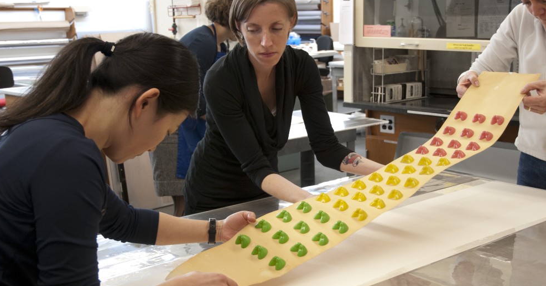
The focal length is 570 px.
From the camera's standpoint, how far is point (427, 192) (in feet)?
5.54

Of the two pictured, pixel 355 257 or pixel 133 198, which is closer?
pixel 355 257

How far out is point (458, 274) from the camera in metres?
1.09

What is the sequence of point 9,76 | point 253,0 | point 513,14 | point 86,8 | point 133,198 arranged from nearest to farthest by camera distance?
point 253,0, point 513,14, point 133,198, point 9,76, point 86,8

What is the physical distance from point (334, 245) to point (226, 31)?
1.80 m

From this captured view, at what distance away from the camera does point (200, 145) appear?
5.47ft

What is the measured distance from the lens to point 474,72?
1.75 metres

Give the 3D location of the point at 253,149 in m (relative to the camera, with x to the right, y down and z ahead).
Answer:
(-0.05, 0.02, 1.45)

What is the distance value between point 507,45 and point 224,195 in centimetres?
98

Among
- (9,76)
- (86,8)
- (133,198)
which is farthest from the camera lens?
(86,8)

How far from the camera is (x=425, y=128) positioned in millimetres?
2928

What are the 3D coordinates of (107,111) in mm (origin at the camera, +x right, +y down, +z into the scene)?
(-250, -47, 869)

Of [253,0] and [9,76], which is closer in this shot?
[253,0]

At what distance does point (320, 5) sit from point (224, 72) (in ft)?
25.5

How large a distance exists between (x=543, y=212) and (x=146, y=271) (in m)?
1.01

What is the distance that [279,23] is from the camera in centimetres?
145

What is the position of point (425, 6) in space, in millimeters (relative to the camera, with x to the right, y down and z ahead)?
(797, -709, 2942)

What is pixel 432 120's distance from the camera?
288 cm

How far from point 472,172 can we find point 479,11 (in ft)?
2.55

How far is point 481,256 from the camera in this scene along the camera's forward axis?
1.18 m

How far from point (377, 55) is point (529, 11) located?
1541mm

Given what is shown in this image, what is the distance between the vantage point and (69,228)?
2.51ft
